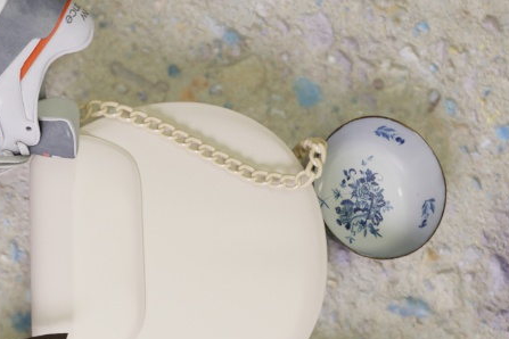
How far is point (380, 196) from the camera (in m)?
0.801
